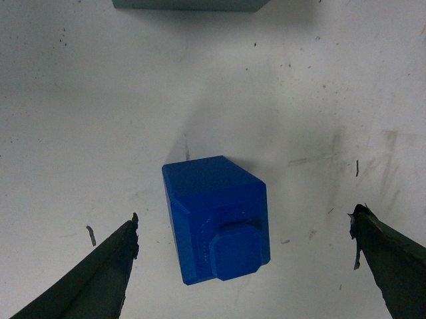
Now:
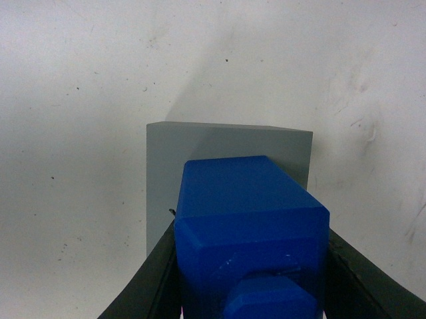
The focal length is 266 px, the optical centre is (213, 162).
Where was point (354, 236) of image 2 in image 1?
[363, 28]
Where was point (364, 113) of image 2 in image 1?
out of view
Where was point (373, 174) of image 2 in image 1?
out of view
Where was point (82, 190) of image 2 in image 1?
out of view
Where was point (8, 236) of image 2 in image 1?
out of view
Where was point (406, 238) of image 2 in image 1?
[415, 33]
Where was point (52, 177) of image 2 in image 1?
out of view
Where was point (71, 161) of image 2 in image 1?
out of view
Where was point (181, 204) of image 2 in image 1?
on the gripper
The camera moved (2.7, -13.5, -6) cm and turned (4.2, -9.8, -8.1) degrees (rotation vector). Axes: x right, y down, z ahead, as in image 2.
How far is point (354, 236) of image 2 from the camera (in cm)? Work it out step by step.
In image 1: (363, 28)
Lens distortion: small
With the camera's turn undone = (363, 28) rotated by (-4.2, 9.8, 8.1) degrees = (442, 64)
Disparity in y = 64 - 236 = -172 px
Pixels from centre = 64 - 162 = -98 px
Depth = (focal length × move down - pixels from centre × move ahead) / disparity = (266 × (-13.5) - (-98) × (-6)) / (-172) = (-3591 - 588) / (-172) = -4179 / (-172) = 24.3 cm
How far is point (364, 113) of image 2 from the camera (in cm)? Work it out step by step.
In image 1: out of view, so can't triangulate
Depth ≈ 21.7 cm
